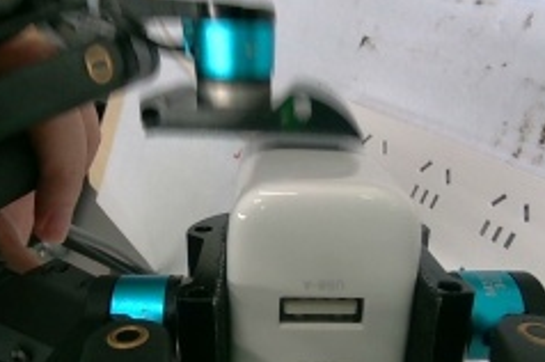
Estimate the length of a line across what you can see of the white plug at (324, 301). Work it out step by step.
Physical size ≈ 3.0 cm
Edge pixels: (230, 301), (411, 301)
Apparent size = 411 - 230 = 181 px
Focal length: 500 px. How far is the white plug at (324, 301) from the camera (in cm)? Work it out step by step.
Distance = focal length * physical size / apparent size = 500 * 3.0 / 181 = 8.3 cm
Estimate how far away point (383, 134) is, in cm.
27.5
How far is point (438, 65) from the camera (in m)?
0.285
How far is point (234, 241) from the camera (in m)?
0.082
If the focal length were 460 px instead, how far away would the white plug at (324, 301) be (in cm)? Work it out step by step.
Distance = focal length * physical size / apparent size = 460 * 3.0 / 181 = 7.6 cm
